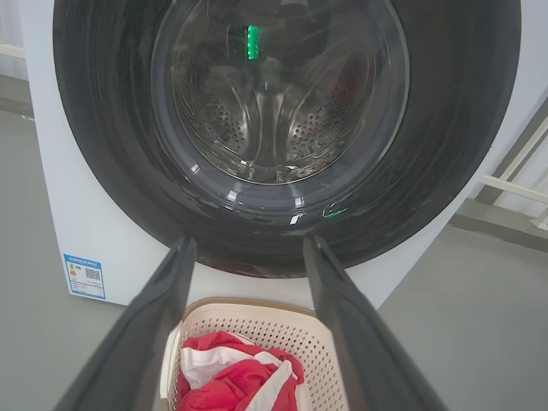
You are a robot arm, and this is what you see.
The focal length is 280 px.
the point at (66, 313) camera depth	51.2 cm.
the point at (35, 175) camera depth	77.5 cm.
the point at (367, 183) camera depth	38.1 cm.
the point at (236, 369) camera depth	44.0 cm.
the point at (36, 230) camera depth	63.6 cm.
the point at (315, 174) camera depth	42.6 cm.
